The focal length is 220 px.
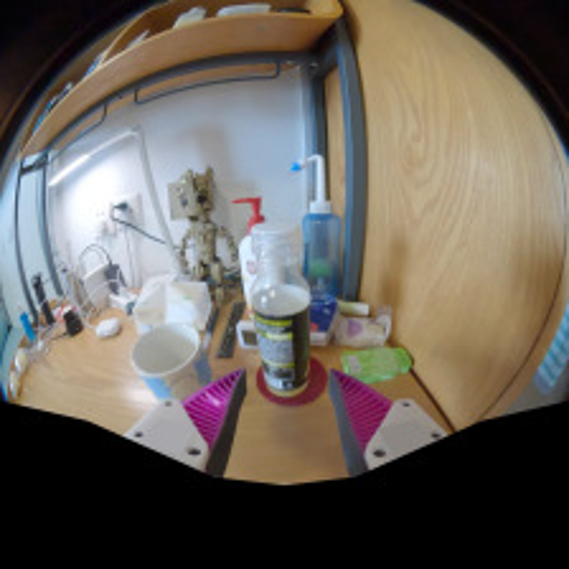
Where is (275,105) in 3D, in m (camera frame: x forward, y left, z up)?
(0.400, 0.025, 0.425)

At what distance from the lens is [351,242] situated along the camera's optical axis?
35.3cm

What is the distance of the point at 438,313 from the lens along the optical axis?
0.671 ft

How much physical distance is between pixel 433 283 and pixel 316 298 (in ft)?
0.663

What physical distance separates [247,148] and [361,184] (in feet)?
0.958

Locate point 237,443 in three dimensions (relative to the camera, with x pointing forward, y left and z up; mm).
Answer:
(180, 50, -165)

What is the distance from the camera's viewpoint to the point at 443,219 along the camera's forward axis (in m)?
0.178

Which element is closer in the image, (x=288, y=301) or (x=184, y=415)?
(x=184, y=415)

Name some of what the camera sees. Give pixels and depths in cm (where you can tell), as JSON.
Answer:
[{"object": "dark bottle", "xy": [283, 341], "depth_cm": 18.4}, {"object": "white cup", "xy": [168, 356], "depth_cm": 24.0}, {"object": "green lid", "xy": [379, 364], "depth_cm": 25.0}, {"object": "counter", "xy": [102, 407]}, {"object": "blue-capped clear bottle", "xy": [321, 245]}]

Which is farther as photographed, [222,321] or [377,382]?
[222,321]

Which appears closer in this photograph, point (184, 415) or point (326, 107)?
point (184, 415)

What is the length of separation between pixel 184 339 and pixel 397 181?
33.0 cm

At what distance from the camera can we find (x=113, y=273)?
15.74 inches

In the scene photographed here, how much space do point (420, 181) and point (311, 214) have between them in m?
0.199

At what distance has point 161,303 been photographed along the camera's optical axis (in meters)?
0.333

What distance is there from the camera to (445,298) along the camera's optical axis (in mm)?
191

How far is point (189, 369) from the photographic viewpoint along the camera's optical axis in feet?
0.603

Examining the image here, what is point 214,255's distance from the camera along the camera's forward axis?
404 mm
